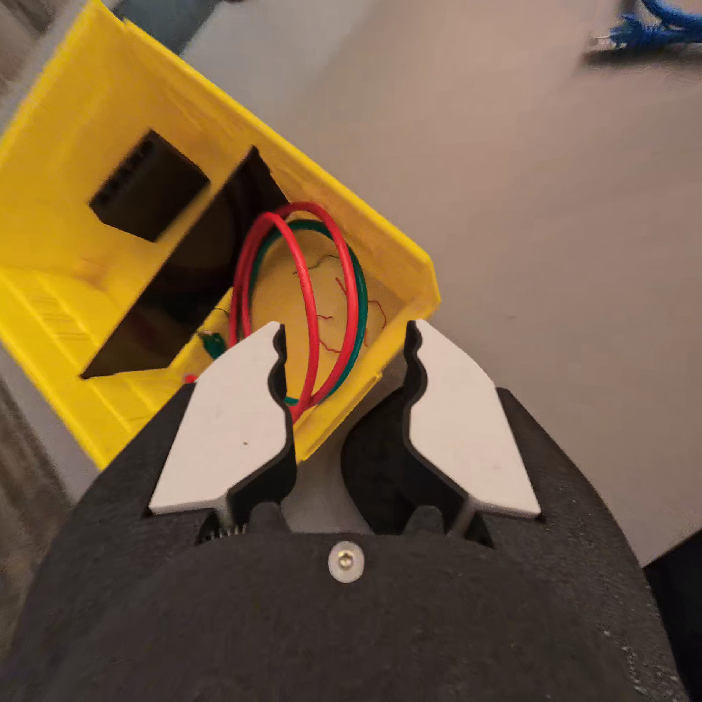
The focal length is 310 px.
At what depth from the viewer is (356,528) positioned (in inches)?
9.99

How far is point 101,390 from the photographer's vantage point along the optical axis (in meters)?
0.221

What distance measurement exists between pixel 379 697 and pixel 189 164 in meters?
0.332

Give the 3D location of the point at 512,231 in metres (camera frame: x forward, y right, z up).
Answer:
(0.230, 0.122, 0.089)

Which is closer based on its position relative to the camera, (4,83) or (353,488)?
(353,488)

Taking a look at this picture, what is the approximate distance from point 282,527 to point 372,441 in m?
0.184

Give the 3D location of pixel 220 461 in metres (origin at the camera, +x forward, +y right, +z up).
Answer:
(0.069, -0.029, -0.025)

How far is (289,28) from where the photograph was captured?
0.905 feet

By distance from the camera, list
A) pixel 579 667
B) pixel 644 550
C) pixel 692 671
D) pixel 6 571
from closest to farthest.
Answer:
pixel 579 667 → pixel 644 550 → pixel 692 671 → pixel 6 571

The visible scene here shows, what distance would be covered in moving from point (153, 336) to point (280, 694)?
0.256m

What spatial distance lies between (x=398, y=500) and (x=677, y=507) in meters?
0.181

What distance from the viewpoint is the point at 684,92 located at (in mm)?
204

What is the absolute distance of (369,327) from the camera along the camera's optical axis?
0.253m

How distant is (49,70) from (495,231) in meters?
0.325

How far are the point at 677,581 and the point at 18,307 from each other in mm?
587

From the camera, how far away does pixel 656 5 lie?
7.66 inches

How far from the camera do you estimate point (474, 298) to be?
0.773 ft

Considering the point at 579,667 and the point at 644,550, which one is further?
the point at 644,550

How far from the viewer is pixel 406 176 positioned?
0.249 m

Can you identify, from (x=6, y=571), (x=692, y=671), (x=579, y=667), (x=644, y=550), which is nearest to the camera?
(x=579, y=667)

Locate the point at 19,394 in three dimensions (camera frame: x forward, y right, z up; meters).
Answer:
(0.347, -0.370, -0.049)

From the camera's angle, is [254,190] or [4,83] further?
[4,83]

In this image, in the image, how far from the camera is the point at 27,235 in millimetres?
250
